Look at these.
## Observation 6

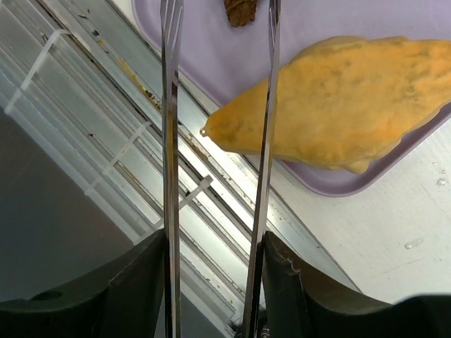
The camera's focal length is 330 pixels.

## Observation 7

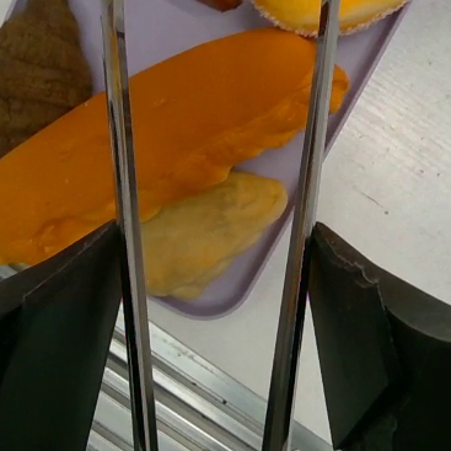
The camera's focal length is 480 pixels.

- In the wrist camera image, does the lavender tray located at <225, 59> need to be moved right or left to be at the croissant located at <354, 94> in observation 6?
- right
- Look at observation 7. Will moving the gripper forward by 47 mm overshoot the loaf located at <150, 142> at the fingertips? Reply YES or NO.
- NO
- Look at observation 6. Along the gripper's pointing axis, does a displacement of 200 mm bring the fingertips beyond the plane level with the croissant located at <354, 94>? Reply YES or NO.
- YES
